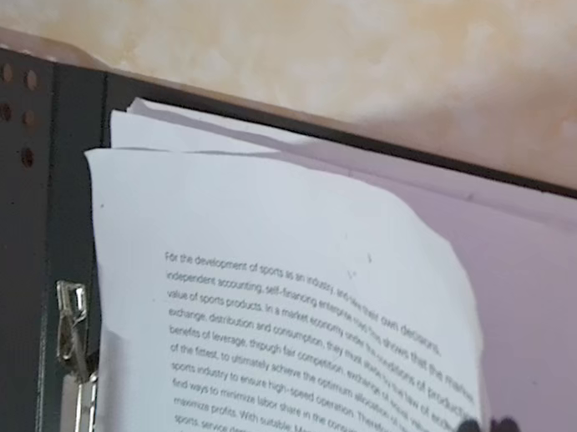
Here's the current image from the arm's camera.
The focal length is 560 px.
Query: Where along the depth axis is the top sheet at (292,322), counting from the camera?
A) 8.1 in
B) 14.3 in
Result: A
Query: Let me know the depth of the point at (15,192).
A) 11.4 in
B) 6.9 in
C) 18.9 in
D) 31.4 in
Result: A
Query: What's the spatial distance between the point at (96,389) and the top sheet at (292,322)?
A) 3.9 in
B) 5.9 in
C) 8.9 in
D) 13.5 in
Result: A
